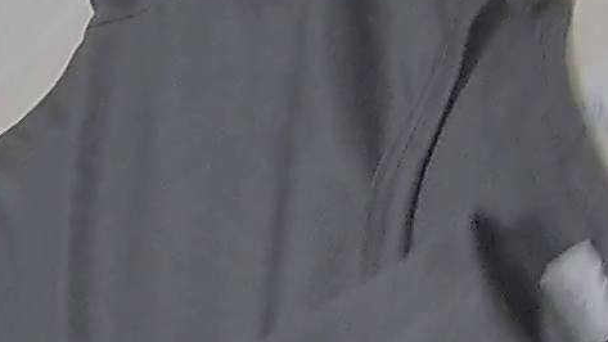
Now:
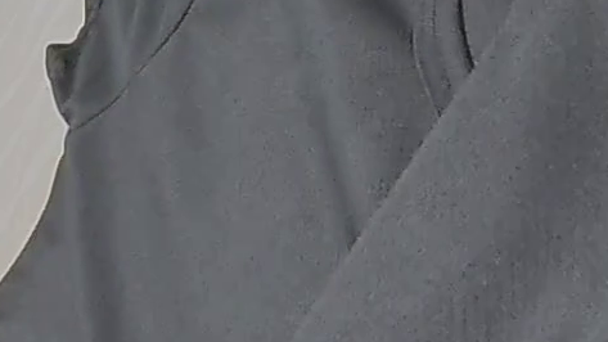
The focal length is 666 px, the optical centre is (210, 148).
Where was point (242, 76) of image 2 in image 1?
[244, 81]
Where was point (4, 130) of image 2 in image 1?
out of view
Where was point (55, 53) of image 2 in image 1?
out of view
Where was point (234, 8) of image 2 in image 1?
out of view
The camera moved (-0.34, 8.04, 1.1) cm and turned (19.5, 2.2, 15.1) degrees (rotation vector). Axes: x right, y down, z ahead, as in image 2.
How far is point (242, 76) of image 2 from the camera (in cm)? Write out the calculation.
In image 1: (244, 81)
Lens distortion: small
Corrected for the turn = (244, 81) rotated by (-19.5, -2.2, -15.1) degrees = (230, 305)
Disparity in y = 305 − 76 = 229 px
Pixels from centre = 305 − 148 = 157 px
Depth = (focal length × move down − pixels from centre × move ahead) / disparity = (666 × 8.04 − 157 × 1.1) / 229 = (5354.64 − 172.7) / 229 = 5181.94 / 229 = 22.6 cm
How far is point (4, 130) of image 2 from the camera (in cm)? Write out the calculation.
In image 1: out of view, so can't triangulate
Depth ≈ 51.9 cm
